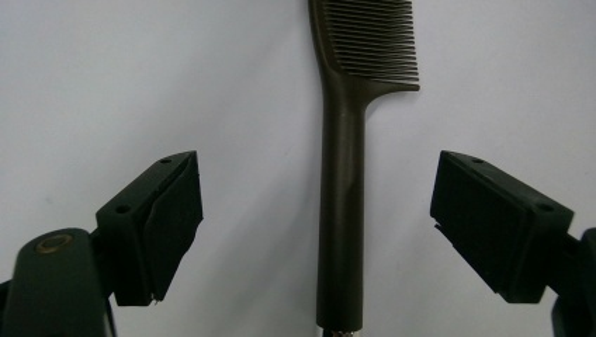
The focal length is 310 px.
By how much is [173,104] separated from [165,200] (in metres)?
0.084

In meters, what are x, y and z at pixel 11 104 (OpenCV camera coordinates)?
(-0.134, -0.030, 0.142)

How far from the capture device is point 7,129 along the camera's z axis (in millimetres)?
141

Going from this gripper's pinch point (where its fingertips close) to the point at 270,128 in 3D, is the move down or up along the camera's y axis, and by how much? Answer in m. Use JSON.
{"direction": "up", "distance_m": 0.021}

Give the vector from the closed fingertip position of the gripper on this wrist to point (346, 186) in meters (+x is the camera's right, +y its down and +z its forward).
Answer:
(0.010, 0.005, 0.015)

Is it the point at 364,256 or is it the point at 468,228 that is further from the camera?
the point at 364,256

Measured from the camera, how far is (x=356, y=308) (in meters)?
0.121

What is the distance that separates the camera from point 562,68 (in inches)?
6.01

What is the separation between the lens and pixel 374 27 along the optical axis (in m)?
0.147

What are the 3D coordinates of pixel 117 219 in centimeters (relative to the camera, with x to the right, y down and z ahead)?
(-3.7, 1.1, 6.3)

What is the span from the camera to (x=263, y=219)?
141mm

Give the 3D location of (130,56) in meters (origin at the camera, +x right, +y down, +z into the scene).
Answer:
(-0.081, -0.054, 0.146)

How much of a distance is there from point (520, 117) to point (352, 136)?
9.0cm

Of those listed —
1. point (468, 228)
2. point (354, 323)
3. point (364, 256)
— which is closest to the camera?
point (468, 228)

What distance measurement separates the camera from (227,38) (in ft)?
0.486

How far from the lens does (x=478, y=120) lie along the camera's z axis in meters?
0.149

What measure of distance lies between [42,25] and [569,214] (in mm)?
213

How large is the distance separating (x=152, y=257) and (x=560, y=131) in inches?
7.31

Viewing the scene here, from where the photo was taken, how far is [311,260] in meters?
0.140

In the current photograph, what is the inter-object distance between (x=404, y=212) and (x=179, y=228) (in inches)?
4.02

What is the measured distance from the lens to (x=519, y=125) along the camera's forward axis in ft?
0.489

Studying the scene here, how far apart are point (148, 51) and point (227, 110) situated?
4.8cm

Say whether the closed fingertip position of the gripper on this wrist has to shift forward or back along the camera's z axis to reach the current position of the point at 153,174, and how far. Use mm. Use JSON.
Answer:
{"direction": "back", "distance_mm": 30}

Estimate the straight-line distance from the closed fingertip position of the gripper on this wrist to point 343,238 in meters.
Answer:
0.030

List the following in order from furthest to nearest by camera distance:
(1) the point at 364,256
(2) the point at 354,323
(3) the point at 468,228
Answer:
(1) the point at 364,256, (2) the point at 354,323, (3) the point at 468,228

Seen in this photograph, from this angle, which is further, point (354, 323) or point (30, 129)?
point (30, 129)

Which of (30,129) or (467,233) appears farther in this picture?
(30,129)
